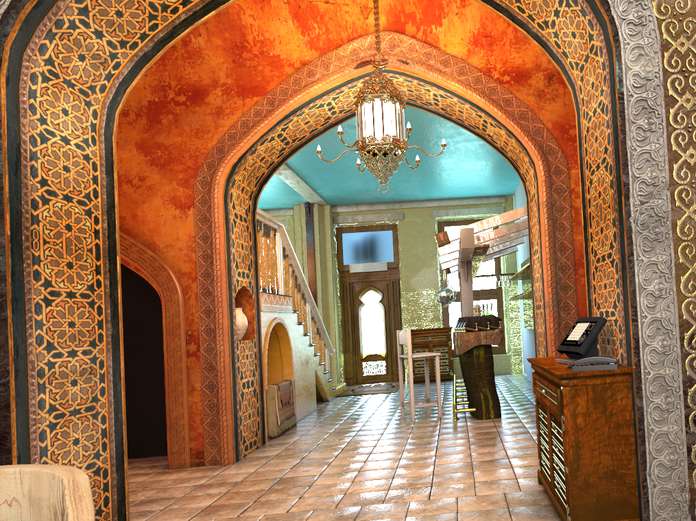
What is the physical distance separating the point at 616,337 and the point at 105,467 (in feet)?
12.1

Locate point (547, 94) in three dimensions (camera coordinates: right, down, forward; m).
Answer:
(2.25, -1.95, 6.59)

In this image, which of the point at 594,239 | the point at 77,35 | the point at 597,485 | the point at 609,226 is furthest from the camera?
the point at 77,35

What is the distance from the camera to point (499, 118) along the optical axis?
6.63 metres

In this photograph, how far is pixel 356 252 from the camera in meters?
14.9

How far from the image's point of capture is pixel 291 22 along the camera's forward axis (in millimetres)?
6926

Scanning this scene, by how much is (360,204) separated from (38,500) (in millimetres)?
13663

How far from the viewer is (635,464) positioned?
3.18 meters

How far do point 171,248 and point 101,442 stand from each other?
2.97 metres

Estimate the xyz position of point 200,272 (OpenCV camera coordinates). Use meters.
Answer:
(-1.58, 0.15, 7.05)

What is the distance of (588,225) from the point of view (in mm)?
4206

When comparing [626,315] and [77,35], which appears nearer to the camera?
[626,315]

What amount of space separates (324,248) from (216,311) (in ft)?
25.3

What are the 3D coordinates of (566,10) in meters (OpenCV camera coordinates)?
(1.44, -1.71, 3.87)

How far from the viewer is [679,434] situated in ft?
9.78

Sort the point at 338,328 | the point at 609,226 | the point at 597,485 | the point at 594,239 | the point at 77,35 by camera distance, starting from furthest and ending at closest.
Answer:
the point at 338,328, the point at 77,35, the point at 594,239, the point at 609,226, the point at 597,485

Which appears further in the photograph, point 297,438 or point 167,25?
point 297,438

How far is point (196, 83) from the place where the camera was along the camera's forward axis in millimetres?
7296

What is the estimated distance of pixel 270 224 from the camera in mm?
9069

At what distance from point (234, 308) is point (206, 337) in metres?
0.45

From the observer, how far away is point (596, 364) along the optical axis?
3.31m

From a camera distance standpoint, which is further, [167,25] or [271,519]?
[167,25]

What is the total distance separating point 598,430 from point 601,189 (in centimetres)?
165
